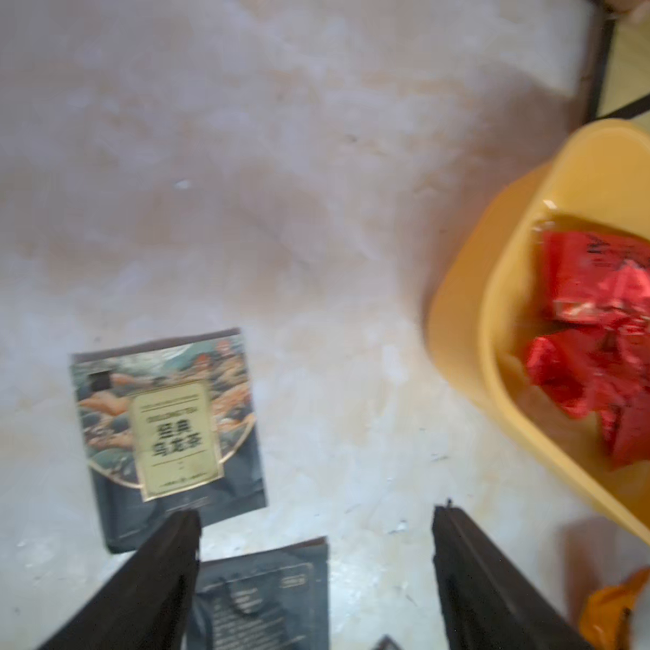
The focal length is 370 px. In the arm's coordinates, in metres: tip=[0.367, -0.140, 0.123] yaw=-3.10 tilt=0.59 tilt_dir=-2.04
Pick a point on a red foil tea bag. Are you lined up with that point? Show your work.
Red foil tea bag: at (618, 280)
Spot straight below the gripper: (251, 428)
Offset right in the picture ≈ 0.222 m
Offset up in the picture ≈ 0.077 m
Picture right, in the arm's axes = (cos(yaw), sin(yaw)) = (cos(-3.10), sin(-3.10)) = (-0.999, -0.042)
Picture up, in the arm's axes = (-sin(yaw), cos(yaw)) = (0.042, -0.999)
Move = offset right · picture right + offset up · picture up = 0.222 · (-0.999, -0.042) + 0.077 · (0.042, -0.999) = (-0.219, -0.086) m
Target = tip + move = (0.367, -0.140) + (-0.219, -0.086) = (0.148, -0.226) m
Distance to move = √((-0.219)² + (-0.086)²) = 0.235 m
Lined up (within 0.02 m)? 0.235 ≥ 0.02, so no
